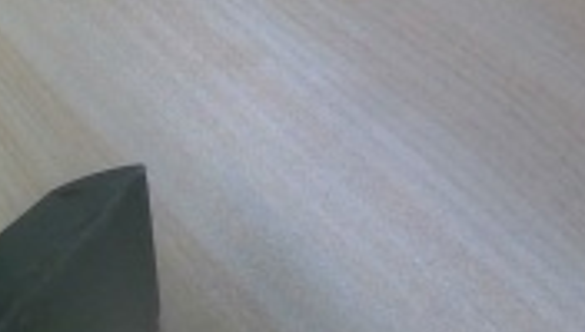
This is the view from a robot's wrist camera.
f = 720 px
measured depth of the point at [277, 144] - 0.122 m.
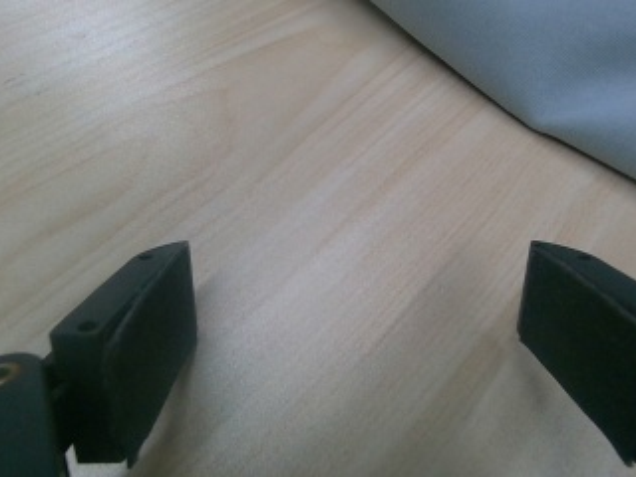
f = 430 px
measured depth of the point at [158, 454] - 0.088 m.
